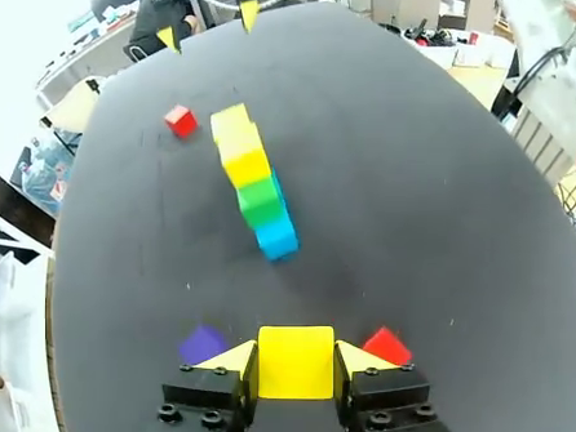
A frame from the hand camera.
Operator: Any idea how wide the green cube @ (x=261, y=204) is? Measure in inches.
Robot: 1.2
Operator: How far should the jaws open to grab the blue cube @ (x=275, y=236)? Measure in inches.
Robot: 1.2
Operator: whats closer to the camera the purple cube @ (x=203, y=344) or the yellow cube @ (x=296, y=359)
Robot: yellow cube
